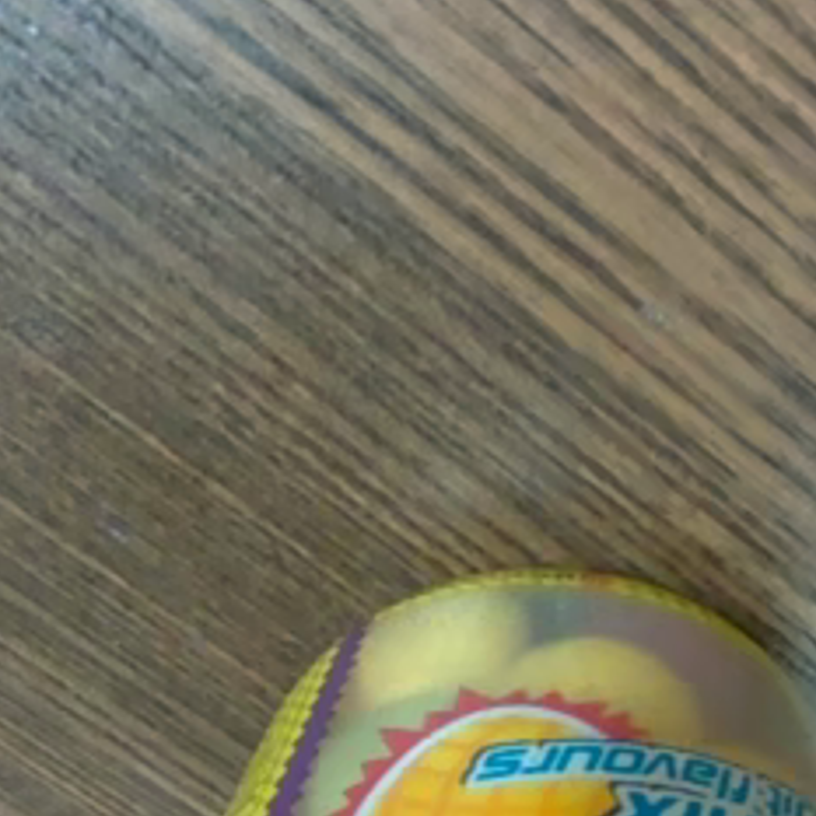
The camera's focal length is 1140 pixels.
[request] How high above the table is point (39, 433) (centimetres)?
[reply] 0.0
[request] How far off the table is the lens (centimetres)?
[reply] 9.8
